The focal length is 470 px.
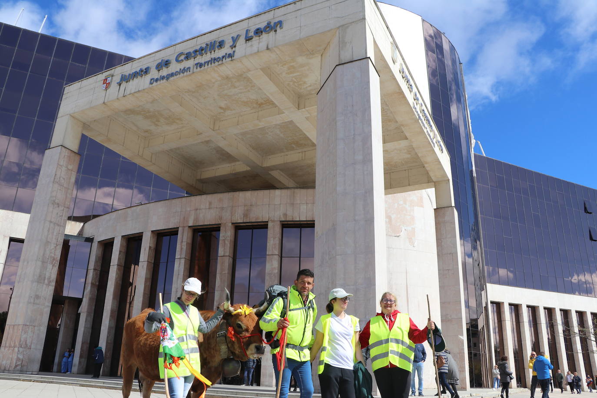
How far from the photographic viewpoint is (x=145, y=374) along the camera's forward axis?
6.50 metres

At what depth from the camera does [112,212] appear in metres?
27.1

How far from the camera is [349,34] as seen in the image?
14.6 metres

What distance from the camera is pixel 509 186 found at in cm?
5356

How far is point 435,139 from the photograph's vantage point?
78.1 feet

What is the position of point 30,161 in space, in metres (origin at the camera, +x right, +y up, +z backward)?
(-20.28, 2.81, -35.47)

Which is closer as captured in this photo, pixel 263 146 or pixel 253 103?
pixel 253 103

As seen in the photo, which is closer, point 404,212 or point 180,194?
point 404,212

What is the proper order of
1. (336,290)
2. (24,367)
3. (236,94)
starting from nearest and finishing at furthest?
(336,290), (24,367), (236,94)

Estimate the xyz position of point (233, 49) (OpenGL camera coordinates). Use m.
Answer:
(-2.36, 5.45, -17.08)

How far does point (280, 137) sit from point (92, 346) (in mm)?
14997

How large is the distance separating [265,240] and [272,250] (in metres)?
1.12

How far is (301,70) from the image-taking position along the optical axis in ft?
63.4

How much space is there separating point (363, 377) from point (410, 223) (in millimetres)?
19542

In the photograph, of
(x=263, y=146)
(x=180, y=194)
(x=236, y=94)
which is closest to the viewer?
(x=236, y=94)

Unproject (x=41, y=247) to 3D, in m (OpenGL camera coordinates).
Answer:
(-10.81, -2.02, -19.70)

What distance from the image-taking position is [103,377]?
20.9 m

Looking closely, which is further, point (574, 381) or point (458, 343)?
point (574, 381)

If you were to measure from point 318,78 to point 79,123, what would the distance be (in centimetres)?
1121

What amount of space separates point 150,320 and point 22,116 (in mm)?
38014

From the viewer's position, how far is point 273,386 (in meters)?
19.4

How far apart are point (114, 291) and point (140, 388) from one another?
18.0 metres

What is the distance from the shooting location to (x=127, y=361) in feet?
24.3
